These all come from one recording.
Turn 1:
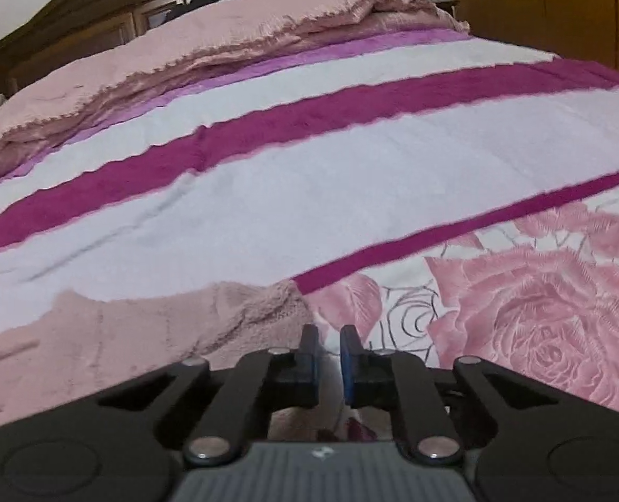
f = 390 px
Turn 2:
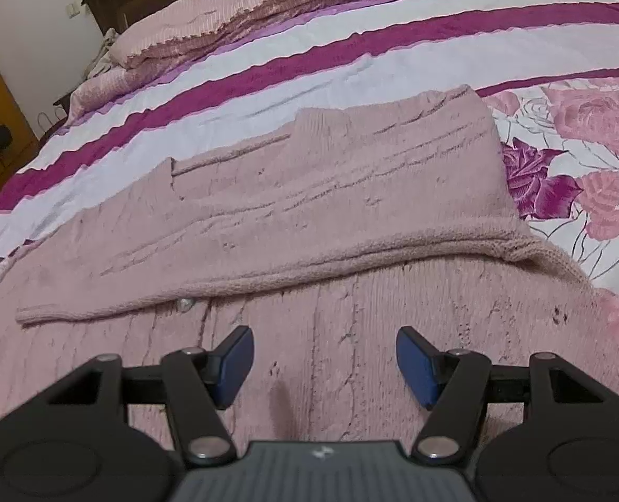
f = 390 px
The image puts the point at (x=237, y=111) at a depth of 47 cm.
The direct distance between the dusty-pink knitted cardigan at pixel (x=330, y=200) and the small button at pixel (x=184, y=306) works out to 12 cm.
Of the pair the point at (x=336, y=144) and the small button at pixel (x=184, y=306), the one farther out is the point at (x=336, y=144).
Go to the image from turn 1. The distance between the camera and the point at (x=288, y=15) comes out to 91 cm.
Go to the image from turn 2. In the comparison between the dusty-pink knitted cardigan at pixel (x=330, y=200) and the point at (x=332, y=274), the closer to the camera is the point at (x=332, y=274).
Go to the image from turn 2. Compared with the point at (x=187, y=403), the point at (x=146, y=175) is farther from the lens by 33 cm.
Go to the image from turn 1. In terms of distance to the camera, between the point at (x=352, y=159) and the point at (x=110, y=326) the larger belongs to the point at (x=352, y=159).
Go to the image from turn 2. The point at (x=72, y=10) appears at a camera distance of 170 cm.
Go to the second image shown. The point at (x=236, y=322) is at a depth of 21 cm.
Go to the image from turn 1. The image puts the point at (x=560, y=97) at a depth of 38 cm.
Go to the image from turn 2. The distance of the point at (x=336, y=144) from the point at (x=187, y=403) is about 28 cm.
